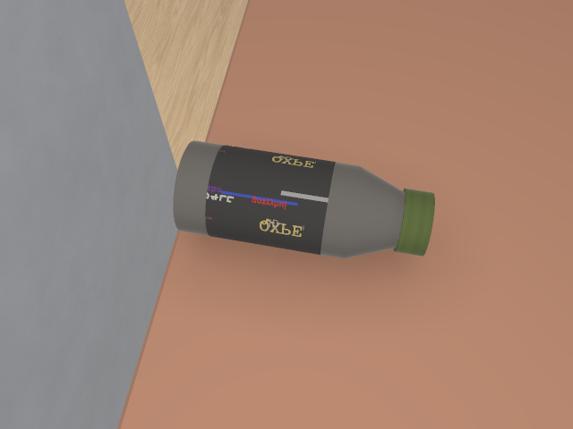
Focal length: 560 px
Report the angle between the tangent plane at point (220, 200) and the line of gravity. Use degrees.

49 deg.

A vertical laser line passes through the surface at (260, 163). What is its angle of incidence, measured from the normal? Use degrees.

14 deg.

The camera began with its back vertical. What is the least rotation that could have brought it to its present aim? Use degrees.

60 deg.

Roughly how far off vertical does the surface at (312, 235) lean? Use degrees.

24 deg.

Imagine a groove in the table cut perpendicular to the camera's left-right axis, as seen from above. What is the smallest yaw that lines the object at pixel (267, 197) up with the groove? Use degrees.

78 deg.

